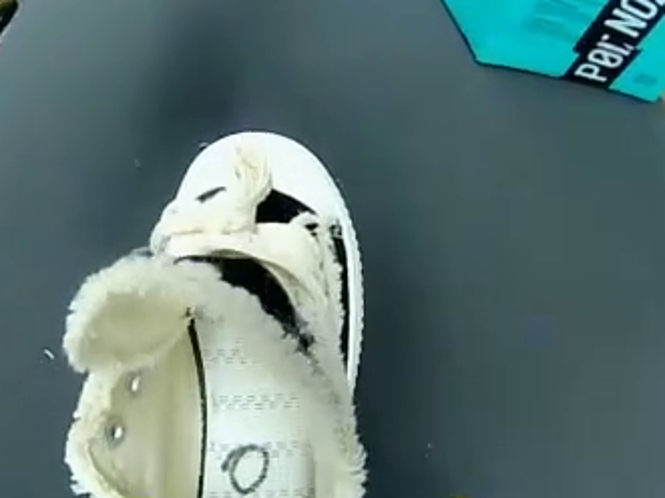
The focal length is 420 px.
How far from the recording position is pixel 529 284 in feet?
0.826

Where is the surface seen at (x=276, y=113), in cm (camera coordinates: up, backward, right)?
(9.5, -28.0, -3.6)

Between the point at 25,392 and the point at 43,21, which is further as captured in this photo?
the point at 43,21

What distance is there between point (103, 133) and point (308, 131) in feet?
0.480

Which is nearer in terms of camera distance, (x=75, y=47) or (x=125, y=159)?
(x=125, y=159)

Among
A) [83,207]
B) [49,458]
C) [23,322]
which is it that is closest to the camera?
[49,458]

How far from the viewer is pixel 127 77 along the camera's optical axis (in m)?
0.289

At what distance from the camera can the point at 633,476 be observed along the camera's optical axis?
0.212m

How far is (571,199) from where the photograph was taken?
0.281 m

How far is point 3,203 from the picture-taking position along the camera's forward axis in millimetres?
244

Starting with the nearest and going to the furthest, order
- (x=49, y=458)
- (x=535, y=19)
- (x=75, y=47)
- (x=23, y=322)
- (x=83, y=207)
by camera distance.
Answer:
(x=49, y=458) < (x=23, y=322) < (x=83, y=207) < (x=535, y=19) < (x=75, y=47)

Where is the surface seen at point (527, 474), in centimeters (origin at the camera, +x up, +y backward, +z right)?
(-12.7, -20.8, 12.2)

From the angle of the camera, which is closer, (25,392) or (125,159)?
(25,392)

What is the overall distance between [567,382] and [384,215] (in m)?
0.157

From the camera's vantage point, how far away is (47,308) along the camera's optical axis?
0.218m

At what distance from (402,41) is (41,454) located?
39.8cm

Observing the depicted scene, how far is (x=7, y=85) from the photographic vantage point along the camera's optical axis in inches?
11.37

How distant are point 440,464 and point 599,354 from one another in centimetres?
13.7

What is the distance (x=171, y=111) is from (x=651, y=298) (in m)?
0.382

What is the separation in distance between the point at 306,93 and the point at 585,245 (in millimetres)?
224

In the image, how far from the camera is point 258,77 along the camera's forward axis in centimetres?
29.2

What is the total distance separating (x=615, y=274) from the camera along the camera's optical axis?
0.866 feet

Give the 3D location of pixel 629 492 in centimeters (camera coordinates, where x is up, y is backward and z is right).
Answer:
(-15.4, -20.7, 21.9)
